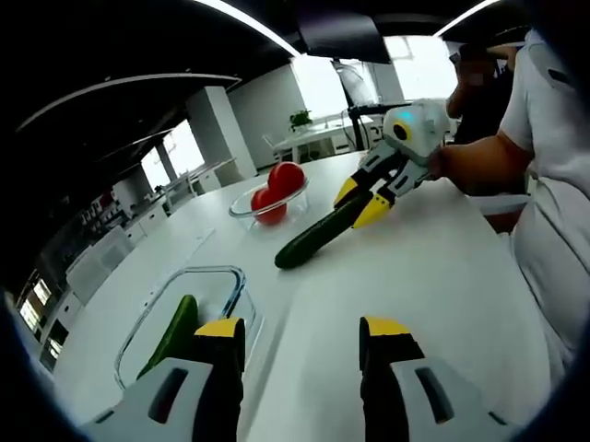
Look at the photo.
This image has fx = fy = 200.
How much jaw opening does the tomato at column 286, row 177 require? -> 2.6in
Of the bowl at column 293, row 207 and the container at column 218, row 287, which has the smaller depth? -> the container
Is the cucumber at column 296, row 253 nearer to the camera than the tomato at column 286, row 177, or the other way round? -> the cucumber
